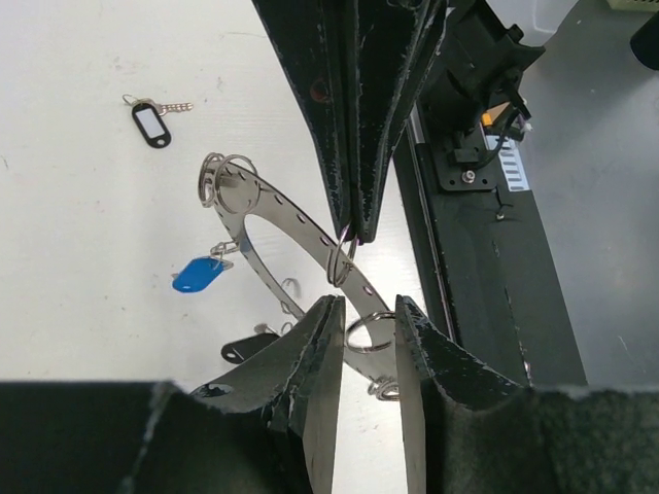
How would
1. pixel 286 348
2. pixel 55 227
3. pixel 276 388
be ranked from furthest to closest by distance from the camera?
pixel 55 227
pixel 286 348
pixel 276 388

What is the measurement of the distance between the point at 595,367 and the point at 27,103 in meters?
0.596

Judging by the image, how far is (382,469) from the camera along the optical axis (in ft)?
1.201

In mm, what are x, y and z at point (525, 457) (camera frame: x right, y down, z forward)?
(14, 15, 31)

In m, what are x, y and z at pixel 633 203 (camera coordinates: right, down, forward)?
(0.378, -0.055, 0.518)

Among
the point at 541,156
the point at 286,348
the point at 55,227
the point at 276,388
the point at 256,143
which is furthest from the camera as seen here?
the point at 541,156

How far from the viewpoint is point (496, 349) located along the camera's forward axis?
420 millimetres

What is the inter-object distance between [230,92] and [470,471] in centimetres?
46.7

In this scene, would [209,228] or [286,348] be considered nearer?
[286,348]

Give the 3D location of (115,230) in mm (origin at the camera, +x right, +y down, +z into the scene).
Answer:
(-180, -14, 396)

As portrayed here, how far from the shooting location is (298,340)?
102 mm

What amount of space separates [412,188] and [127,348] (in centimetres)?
30.5

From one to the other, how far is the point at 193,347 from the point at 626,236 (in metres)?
0.490

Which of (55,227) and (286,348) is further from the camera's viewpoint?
(55,227)

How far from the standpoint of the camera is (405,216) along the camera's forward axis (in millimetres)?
451

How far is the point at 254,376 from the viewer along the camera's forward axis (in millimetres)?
82

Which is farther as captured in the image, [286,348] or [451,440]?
[286,348]

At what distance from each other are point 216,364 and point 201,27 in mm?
347

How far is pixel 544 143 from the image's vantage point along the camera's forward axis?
52.2 cm

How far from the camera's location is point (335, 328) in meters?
0.116

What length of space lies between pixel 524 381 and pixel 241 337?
26.9 cm

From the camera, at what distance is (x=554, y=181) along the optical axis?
0.505 m

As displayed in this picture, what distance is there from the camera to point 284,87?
1.563ft
